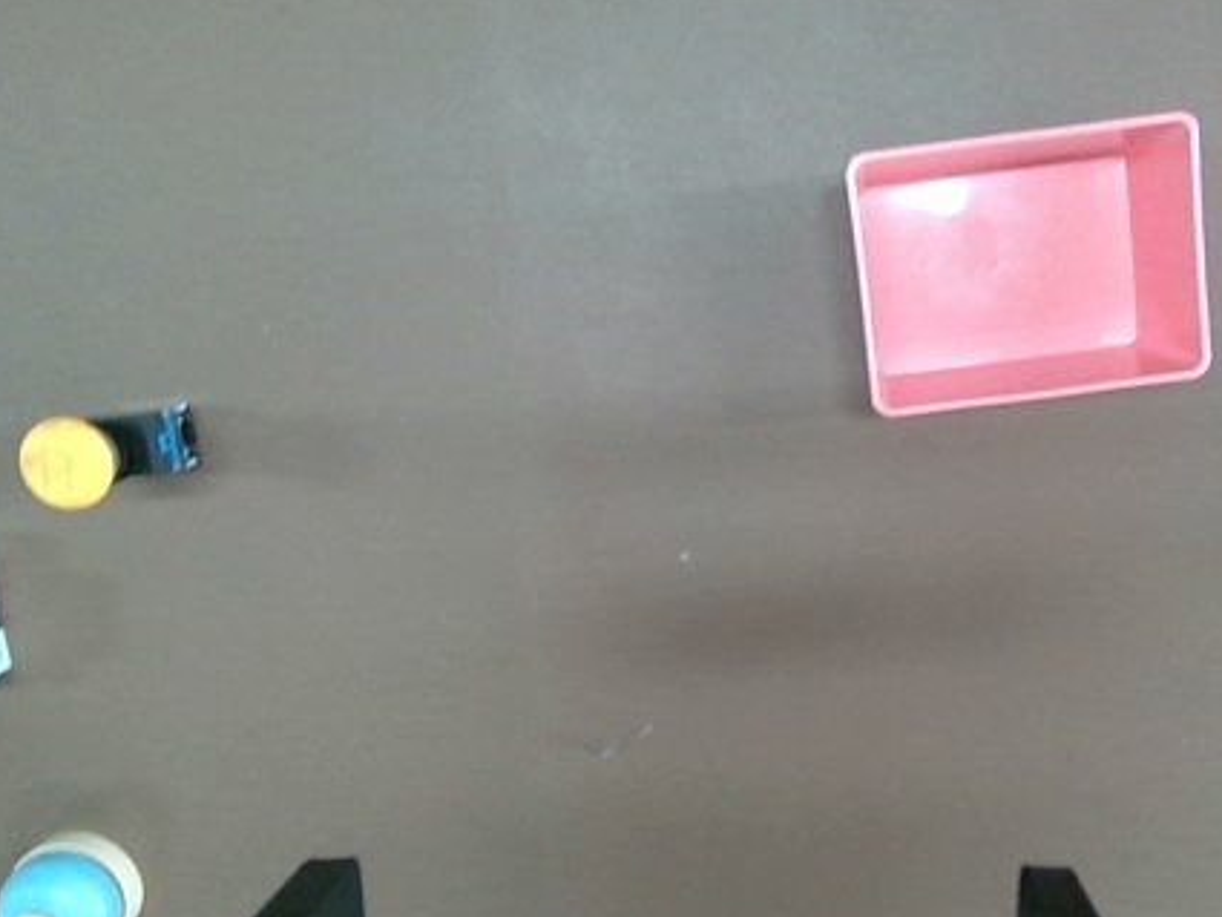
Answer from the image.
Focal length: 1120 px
Camera distance of the yellow cap (centimeters)? Round it. Reply in plain English.
Its depth is about 47cm.
How wide is the yellow cap where the fingers would close on it (centimeters)? Round it. Reply in plain English.
Roughly 4cm.
